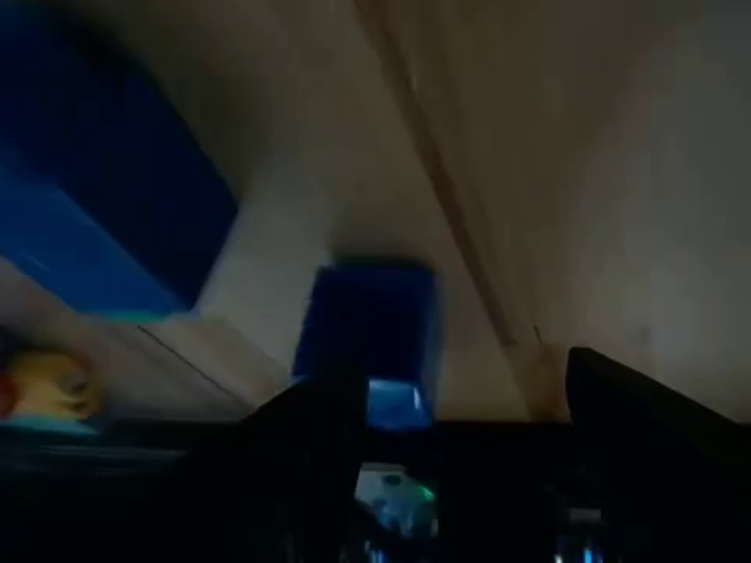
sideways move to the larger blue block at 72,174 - Left by 0.069 metres.
